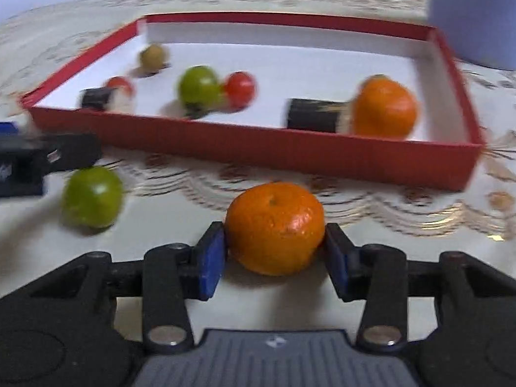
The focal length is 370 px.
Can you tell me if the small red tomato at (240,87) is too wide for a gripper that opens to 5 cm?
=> No
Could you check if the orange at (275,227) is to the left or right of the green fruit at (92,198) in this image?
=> Right
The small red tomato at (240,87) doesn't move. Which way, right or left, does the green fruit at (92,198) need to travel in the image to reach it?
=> Right
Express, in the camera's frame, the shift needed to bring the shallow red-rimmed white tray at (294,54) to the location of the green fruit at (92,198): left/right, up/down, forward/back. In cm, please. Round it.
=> 11 cm to the left; 11 cm down; 18 cm back
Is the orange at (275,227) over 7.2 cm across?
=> No
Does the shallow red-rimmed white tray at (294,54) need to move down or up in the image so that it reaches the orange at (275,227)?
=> Down
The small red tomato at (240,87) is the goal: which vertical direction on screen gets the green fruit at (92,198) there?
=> Up
